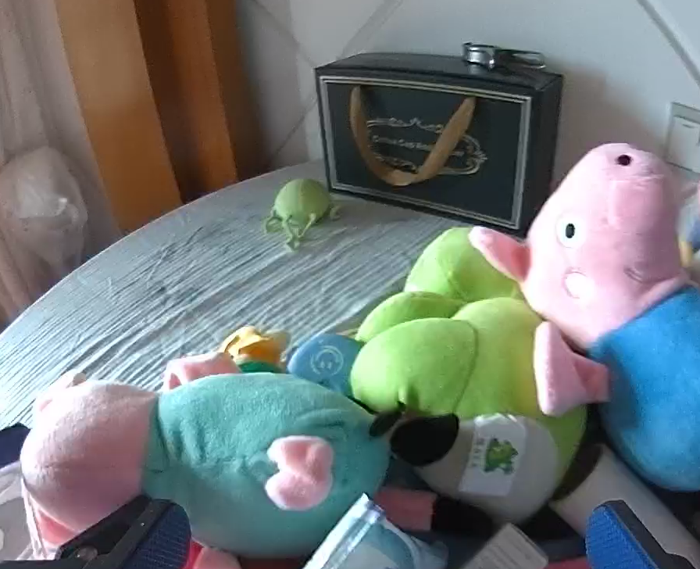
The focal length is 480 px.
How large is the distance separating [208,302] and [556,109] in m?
0.445

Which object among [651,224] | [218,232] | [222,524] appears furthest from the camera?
[218,232]

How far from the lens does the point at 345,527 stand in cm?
13.0

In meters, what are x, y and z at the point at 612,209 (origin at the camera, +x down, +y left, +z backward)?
(-0.038, -0.119, -0.197)

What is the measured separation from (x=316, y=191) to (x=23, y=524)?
1.540ft

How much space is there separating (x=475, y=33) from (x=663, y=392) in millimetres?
504

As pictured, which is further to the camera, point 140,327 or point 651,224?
point 140,327

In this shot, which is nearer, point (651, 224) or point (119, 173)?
point (651, 224)

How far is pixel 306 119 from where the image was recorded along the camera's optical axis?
0.759m

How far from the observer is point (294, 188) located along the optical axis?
0.573m

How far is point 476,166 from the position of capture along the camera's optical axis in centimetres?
50.9

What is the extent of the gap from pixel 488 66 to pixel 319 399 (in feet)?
1.463

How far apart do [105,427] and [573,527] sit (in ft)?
0.747

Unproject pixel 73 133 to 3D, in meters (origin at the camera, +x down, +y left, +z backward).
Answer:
(-0.483, 0.828, -1.228)

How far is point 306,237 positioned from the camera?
22.25 inches

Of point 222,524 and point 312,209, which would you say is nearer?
point 222,524

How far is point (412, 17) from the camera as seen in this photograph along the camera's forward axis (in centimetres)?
56.3

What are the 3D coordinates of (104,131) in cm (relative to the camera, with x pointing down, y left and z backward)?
(-32.1, 49.1, -84.5)

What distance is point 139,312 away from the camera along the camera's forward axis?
0.492m

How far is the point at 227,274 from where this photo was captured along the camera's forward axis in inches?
20.71

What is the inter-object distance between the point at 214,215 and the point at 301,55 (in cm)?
28.5

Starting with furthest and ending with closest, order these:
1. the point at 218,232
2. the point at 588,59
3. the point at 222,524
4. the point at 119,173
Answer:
the point at 119,173 → the point at 218,232 → the point at 588,59 → the point at 222,524

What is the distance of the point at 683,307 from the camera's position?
7.27 inches
